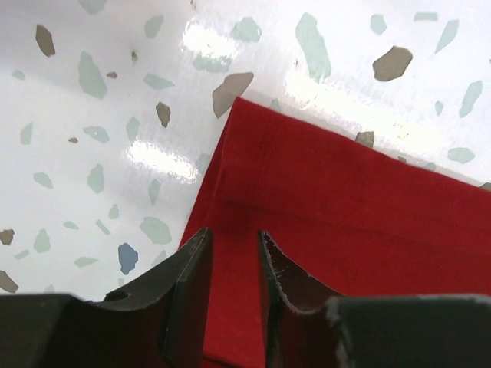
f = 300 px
Question: Where is the red cloth at <377, 225> left-right relative to the gripper fingers, and how far?
Answer: right 8.0 centimeters

Question: Robot, how far forward along the approach axis is the red cloth at <377, 225> from your fingertips?
Answer: 1.4 centimeters

